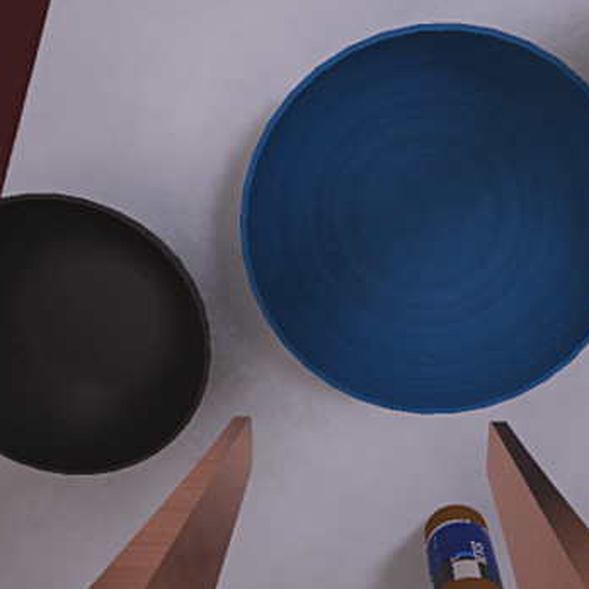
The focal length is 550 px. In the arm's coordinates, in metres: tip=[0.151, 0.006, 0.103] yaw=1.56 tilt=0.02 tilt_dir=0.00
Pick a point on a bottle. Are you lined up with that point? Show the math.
Bottle: at (467, 588)
Going straight down, the gripper lands at: (372, 254)
Gap right in the picture: about 0.056 m
Gap up in the picture: about -0.176 m
Picture right, in the arm's axes = (cos(yaw), sin(yaw)) = (cos(1.56), sin(1.56)) = (0.011, 1.000)
Picture up, in the arm's axes = (-sin(yaw), cos(yaw)) = (-1.000, 0.011)
Move = gap right * picture right + gap up * picture up = 0.056 * (0.011, 1.000) + (-0.176) * (-1.000, 0.011) = (0.177, 0.054) m
Target = tip + move = (0.151, 0.006) + (0.177, 0.054) = (0.328, 0.060) m
Length of the move = sqrt(0.177^2 + 0.054^2) = 0.185 m
Lined up (within 0.02 m)? 0.185 >= 0.02, so no
